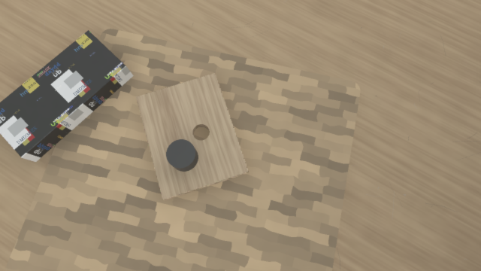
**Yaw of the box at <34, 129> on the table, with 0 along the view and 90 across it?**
45°.

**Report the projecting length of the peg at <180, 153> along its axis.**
0.026 m.

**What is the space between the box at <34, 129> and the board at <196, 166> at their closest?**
0.031 m.

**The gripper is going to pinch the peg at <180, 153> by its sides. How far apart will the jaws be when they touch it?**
0.035 m.

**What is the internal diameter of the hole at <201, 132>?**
0.022 m.

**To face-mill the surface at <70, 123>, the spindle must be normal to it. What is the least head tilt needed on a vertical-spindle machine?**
90°.

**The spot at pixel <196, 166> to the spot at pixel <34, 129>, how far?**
0.206 m.

